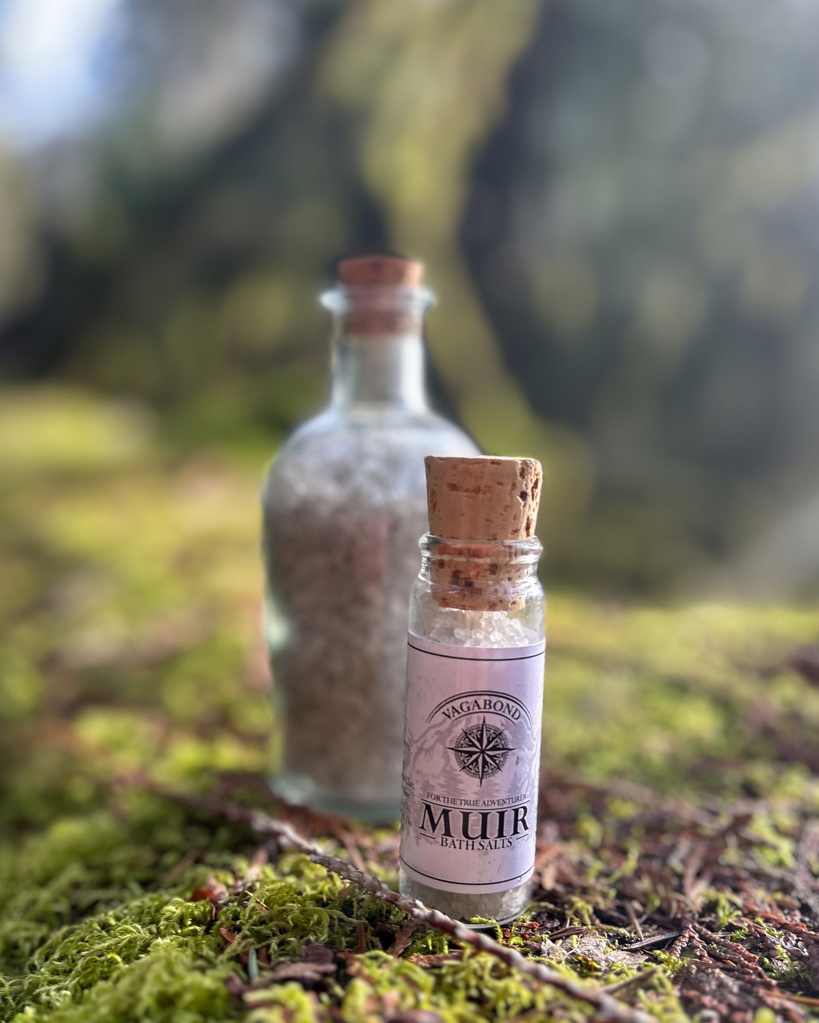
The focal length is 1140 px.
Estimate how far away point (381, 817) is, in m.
0.297
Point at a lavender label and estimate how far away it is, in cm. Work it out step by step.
Pixel: (471, 764)
Endpoints: (465, 891), (475, 648)
Size in pixels = √((475 - 465)² + (891 - 648)²) = 243 px
Physical size ≈ 5.0 cm
Distance = focal length · physical size / size in pixels = 1140 · 5.0 / 243 = 23.5 cm
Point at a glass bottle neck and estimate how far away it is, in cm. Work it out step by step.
Pixel: (378, 347)
Endpoints: (373, 286), (383, 408)
Size in pixels = √((383 - 373)² + (408 - 286)²) = 122 px
Physical size ≈ 3.3 cm
Distance = focal length · physical size / size in pixels = 1140 · 3.3 / 122 = 30.8 cm
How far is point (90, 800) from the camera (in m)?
0.340
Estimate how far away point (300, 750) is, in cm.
30.4
